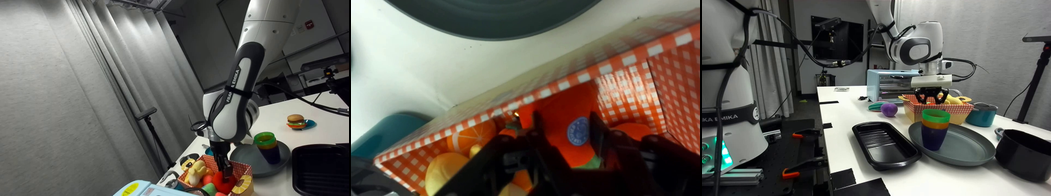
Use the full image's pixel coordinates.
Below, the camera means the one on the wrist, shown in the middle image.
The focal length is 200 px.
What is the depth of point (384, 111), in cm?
27.9
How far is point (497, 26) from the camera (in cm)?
16.7
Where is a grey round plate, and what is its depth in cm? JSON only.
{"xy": [495, 23], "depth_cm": 16.9}
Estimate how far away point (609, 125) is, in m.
0.223
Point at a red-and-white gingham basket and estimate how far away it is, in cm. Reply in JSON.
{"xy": [546, 93], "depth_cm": 10.8}
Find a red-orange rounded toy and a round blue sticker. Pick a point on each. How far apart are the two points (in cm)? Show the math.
Red-orange rounded toy: at (556, 135), depth: about 14.9 cm
Round blue sticker: at (578, 131), depth: about 15.1 cm
Gap in the image plane: about 1.7 cm
Depth gap = 15.1 - 14.9 = 0.2 cm
Total distance = sqrt(gap in the image plane^2 + depth gap^2) = sqrt(1.7^2 + 0.2^2) = 1.7 cm
